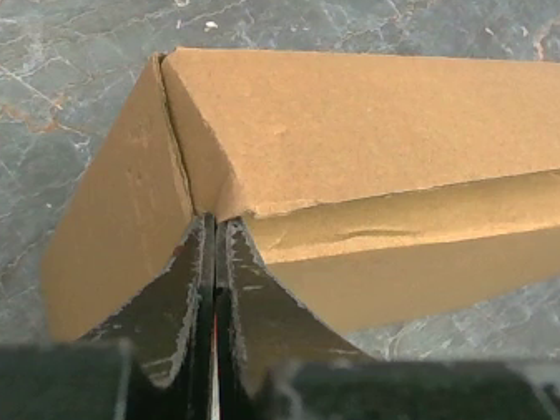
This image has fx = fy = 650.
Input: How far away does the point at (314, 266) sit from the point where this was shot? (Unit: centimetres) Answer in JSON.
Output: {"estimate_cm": 16.9}
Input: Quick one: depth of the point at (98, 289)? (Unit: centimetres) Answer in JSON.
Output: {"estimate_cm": 22.3}
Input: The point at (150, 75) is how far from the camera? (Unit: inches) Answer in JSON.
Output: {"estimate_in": 6.5}
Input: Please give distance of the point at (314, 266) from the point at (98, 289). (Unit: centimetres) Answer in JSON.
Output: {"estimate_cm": 9.1}
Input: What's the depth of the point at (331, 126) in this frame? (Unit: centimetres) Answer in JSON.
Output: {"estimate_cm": 16.2}
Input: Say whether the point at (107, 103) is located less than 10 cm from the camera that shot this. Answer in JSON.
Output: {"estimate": false}
